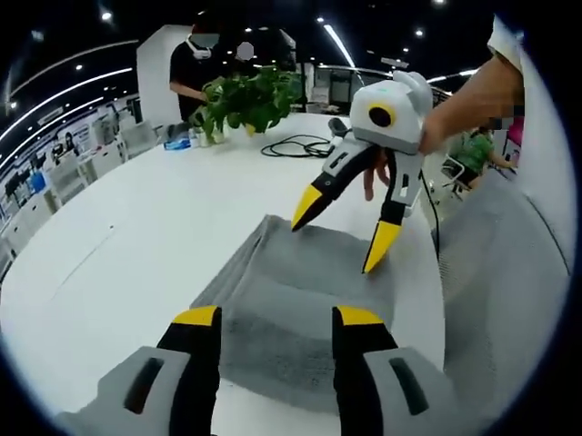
<question>Of the potted plant at [241, 100] and the surface at [430, 321], which has the smaller depth?
[A] the surface at [430, 321]
[B] the potted plant at [241, 100]</question>
<answer>[A] the surface at [430, 321]</answer>
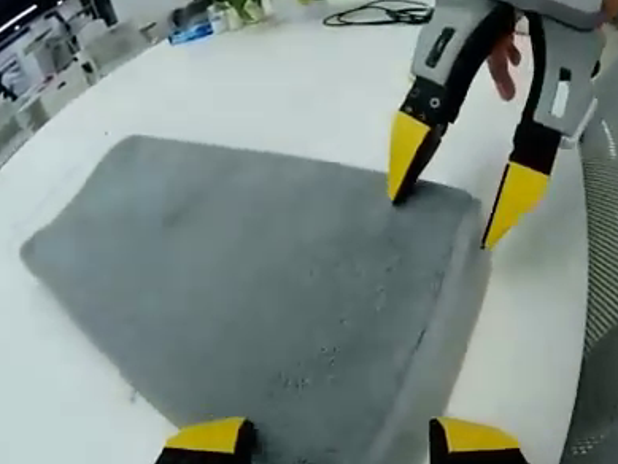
<question>Of the surface at [459, 32] and the surface at [302, 194], which has the smaller depth?
[A] the surface at [302, 194]
[B] the surface at [459, 32]</question>
<answer>[B] the surface at [459, 32]</answer>
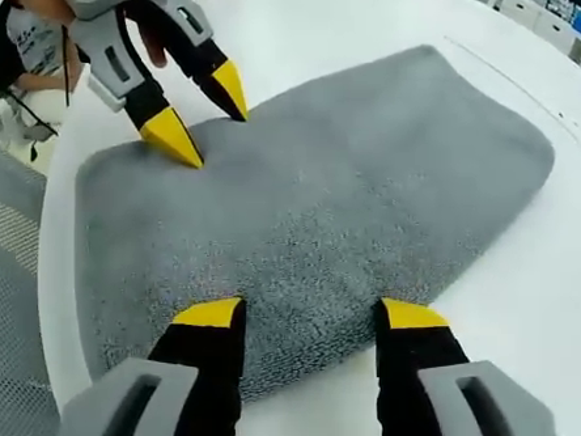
<question>Of the surface at [347, 121] and the towel at [353, 176], which has the smaller depth?
[A] the towel at [353, 176]
[B] the surface at [347, 121]</question>
<answer>[A] the towel at [353, 176]</answer>
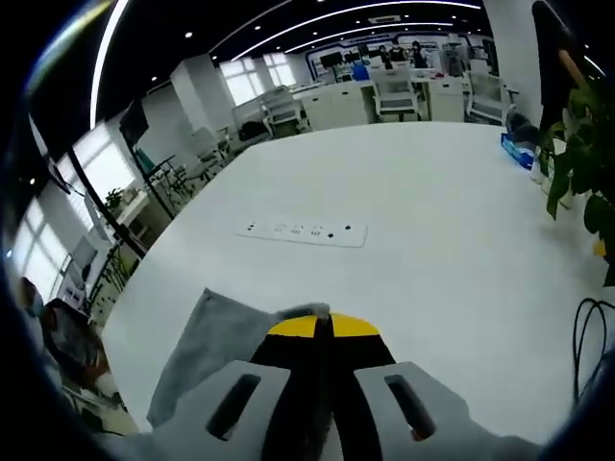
<question>Of the white power strip at [303, 231] and the table at [404, 221], which has the smaller depth?
[A] the white power strip
[B] the table</question>
<answer>[B] the table</answer>
